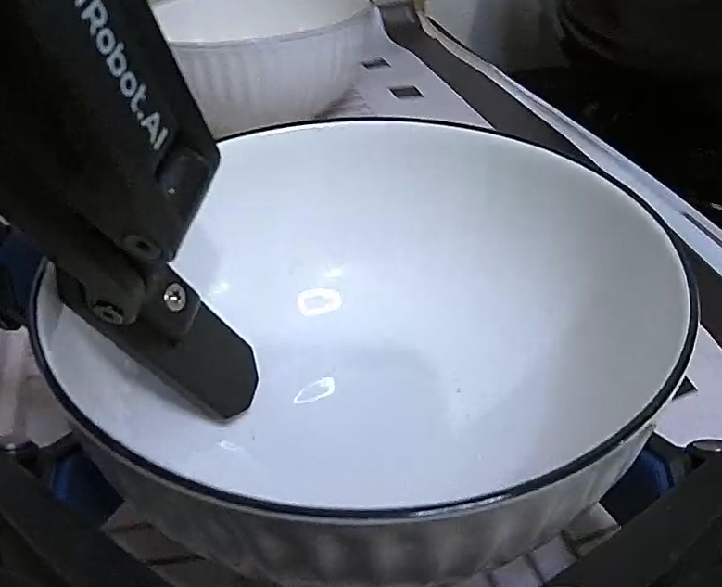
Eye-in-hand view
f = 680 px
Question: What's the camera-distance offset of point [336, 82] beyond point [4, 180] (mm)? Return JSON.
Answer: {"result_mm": 207}

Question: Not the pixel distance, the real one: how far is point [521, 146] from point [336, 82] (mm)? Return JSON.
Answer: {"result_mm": 169}

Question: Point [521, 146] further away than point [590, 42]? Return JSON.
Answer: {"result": false}

